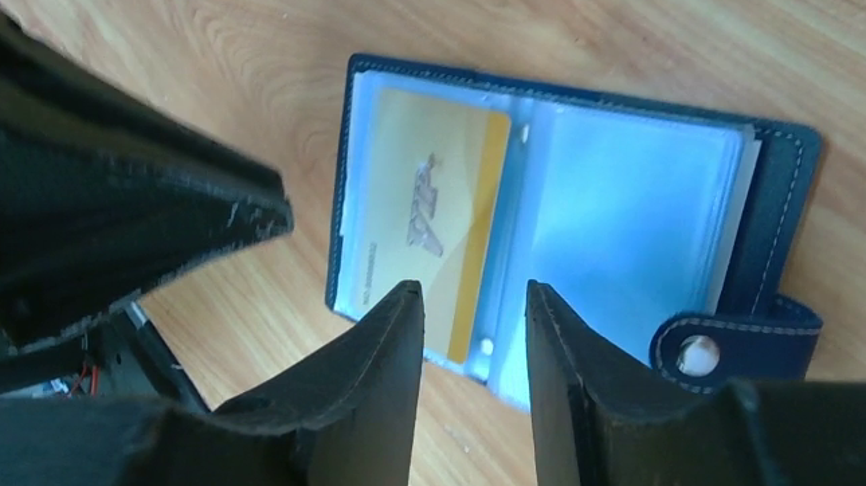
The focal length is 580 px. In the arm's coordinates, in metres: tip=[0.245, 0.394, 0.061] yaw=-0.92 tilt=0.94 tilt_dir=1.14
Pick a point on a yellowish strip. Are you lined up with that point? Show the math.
Yellowish strip: pixel (497, 134)
Where the gripper would land if lowered vertically: (535, 270)
Gap right in the picture ≈ -0.006 m
Gap up in the picture ≈ 0.043 m
Picture right, in the arm's axes = (cos(yaw), sin(yaw)) = (cos(-0.92), sin(-0.92)) = (0.606, -0.796)
Picture up, in the arm's axes = (-sin(yaw), cos(yaw)) = (0.796, 0.606)
Move = gap right · picture right + gap up · picture up = -0.006 · (0.606, -0.796) + 0.043 · (0.796, 0.606) = (0.031, 0.031) m
Goal = tip + move = (0.245, 0.394) + (0.031, 0.031) = (0.276, 0.425) m
Length of the move = √(0.031² + 0.031²) = 0.044 m
Lined up (within 0.02 m)? 0.044 ≥ 0.02, so no
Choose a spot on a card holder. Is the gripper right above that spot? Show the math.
Card holder: pixel (761, 329)
Where the gripper would land if lowered vertically: (535, 270)
Gap right in the picture ≈ 0.069 m
Gap up in the picture ≈ -0.005 m
Picture right, in the arm's axes = (cos(yaw), sin(yaw)) = (cos(-0.92), sin(-0.92)) = (0.606, -0.796)
Picture up, in the arm's axes = (-sin(yaw), cos(yaw)) = (0.796, 0.606)
Move = gap right · picture right + gap up · picture up = 0.069 · (0.606, -0.796) + (-0.005) · (0.796, 0.606) = (0.038, -0.058) m
Goal = tip + move = (0.245, 0.394) + (0.038, -0.058) = (0.283, 0.336) m
Length of the move = √(0.038² + (-0.058)²) = 0.069 m
Lined up (within 0.02 m)? 0.069 ≥ 0.02, so no
